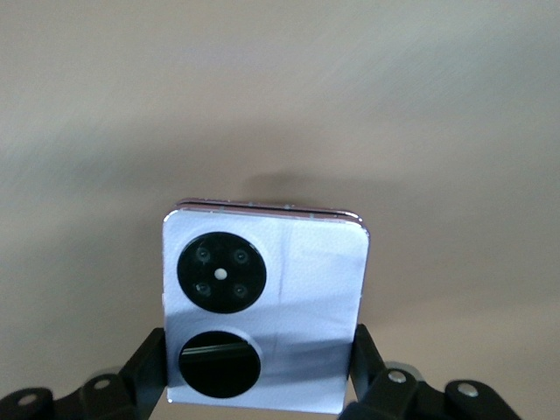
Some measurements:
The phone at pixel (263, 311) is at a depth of 12.4 centimetres.
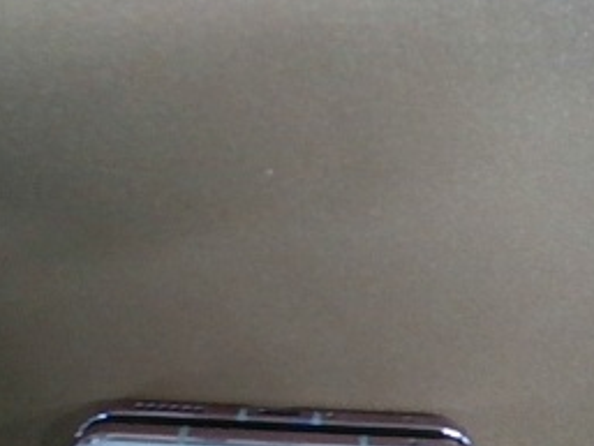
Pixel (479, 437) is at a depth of 16.0 centimetres.
